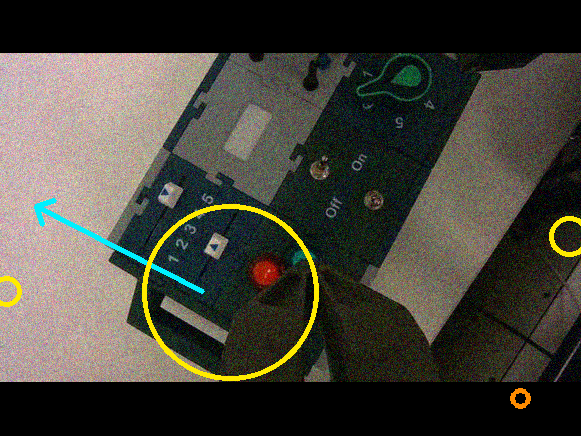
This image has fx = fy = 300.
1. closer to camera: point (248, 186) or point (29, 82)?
point (248, 186)
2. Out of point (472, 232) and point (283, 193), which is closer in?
point (283, 193)
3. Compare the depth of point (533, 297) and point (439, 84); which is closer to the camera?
point (439, 84)
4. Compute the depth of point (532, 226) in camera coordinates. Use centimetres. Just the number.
50.2
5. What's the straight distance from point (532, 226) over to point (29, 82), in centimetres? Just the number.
76.6
